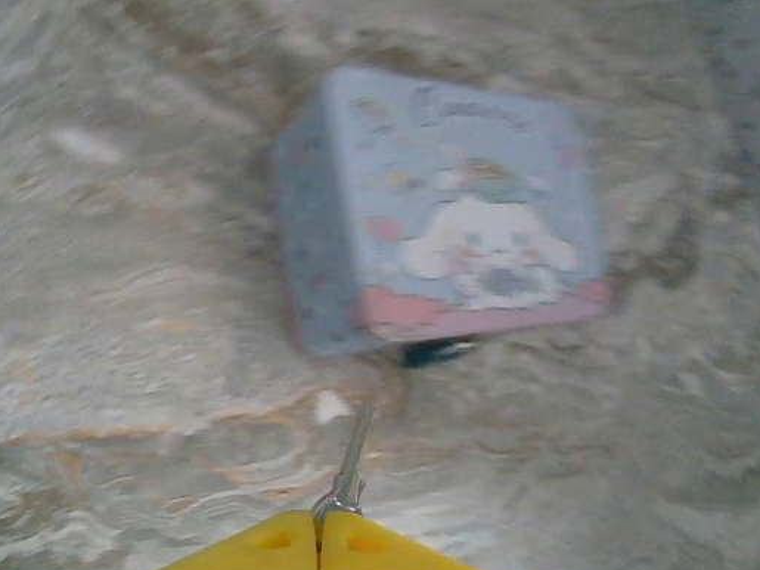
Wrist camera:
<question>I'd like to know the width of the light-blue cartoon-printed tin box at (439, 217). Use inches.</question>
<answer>roughly 5.0 in</answer>
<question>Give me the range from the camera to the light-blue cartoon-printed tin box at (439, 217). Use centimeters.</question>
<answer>roughly 27.6 cm</answer>
